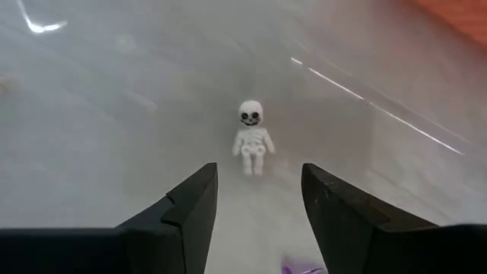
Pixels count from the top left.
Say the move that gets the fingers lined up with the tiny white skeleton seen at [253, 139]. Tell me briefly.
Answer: Move 0.5 cm left and 1.0 cm up.
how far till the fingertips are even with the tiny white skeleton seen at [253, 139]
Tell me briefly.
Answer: The tiny white skeleton seen at [253, 139] is 2.2 cm ahead.
